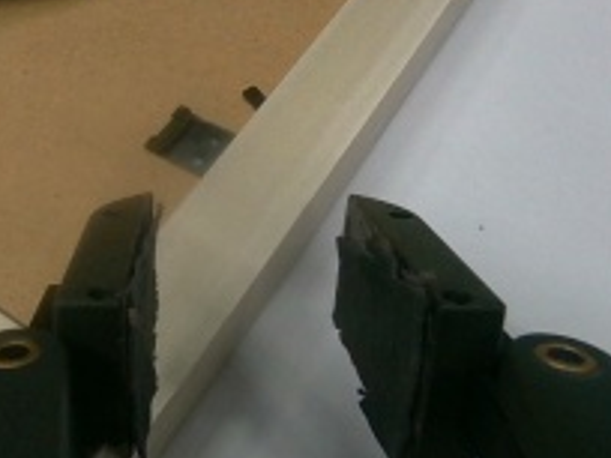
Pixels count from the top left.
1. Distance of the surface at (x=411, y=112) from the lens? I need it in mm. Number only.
176
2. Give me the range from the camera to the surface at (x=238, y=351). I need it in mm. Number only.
139
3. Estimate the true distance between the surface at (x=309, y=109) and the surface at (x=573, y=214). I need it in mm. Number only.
66
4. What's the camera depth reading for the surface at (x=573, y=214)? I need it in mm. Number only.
162
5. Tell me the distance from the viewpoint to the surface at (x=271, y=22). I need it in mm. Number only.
173
